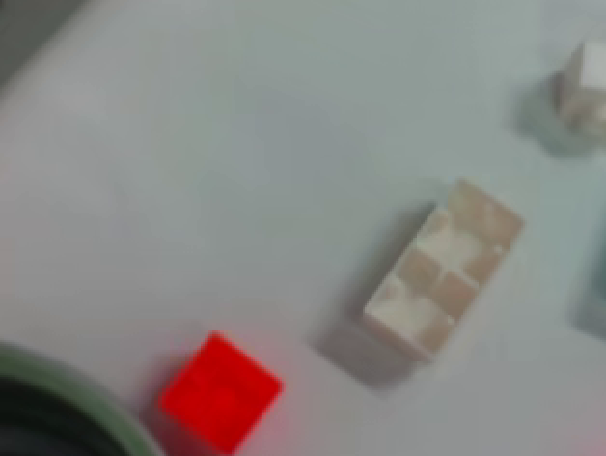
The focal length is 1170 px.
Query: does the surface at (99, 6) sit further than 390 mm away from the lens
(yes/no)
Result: no
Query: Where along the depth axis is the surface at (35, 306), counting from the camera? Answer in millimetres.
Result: approximately 218 mm
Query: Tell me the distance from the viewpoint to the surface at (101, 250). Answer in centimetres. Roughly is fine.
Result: approximately 22 cm
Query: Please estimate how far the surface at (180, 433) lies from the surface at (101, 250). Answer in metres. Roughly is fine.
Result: approximately 0.04 m
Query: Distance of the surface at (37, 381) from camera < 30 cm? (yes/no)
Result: yes
